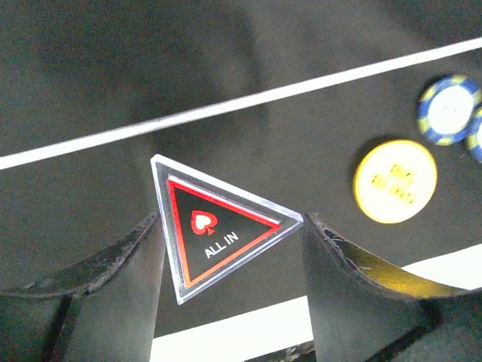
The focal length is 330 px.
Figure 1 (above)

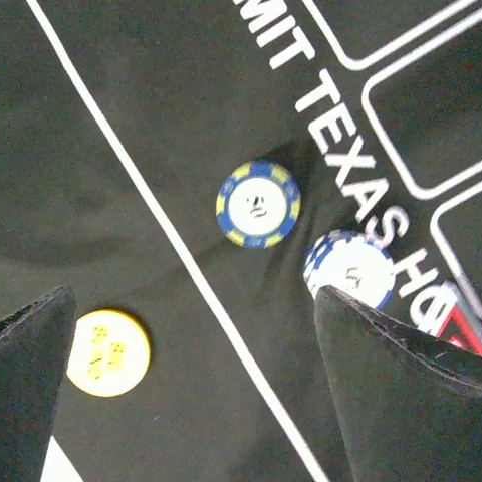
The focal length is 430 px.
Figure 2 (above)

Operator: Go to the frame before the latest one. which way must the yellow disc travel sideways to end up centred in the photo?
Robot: left
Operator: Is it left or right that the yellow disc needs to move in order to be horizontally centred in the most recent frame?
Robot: right
